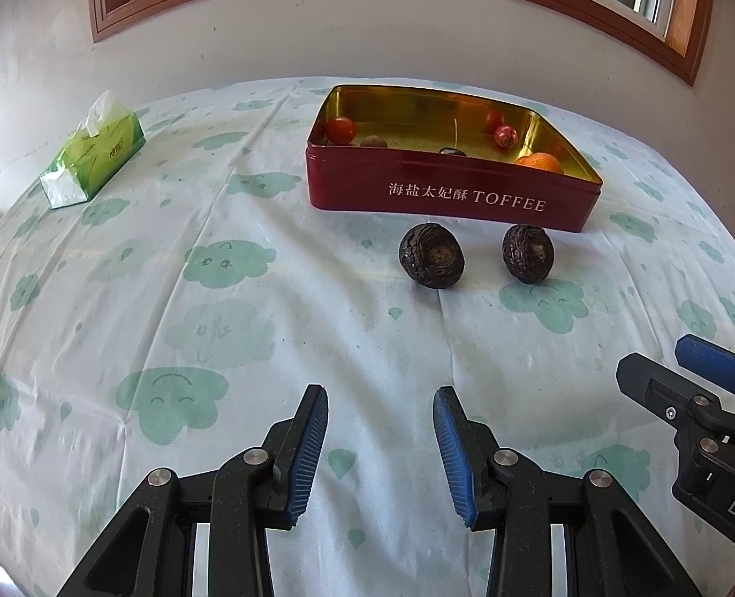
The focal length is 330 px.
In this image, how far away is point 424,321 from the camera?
17.6cm

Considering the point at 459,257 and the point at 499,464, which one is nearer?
the point at 499,464

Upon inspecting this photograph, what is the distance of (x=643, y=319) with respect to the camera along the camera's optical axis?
18.2 cm

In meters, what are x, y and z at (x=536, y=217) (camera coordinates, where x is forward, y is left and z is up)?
(0.232, -0.133, 0.065)

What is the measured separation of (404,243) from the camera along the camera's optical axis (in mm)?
182

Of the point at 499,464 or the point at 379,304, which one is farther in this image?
the point at 379,304

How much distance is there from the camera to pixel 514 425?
14.0 cm

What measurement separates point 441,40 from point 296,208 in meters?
0.568

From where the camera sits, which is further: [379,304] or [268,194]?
[268,194]

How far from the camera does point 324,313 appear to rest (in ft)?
0.586

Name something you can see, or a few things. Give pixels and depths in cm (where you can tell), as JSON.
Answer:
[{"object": "green tissue box", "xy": [93, 158]}, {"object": "red toffee tin", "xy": [452, 198], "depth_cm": 22.5}]

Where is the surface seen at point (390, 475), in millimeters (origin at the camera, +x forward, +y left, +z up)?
(126, -9, -76)

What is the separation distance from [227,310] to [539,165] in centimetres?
23.8

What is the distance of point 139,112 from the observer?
44.9 cm

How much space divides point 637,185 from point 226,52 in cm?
81.6

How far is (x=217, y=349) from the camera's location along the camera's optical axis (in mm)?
163

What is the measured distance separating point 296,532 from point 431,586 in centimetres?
6.1

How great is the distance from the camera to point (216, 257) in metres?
0.205
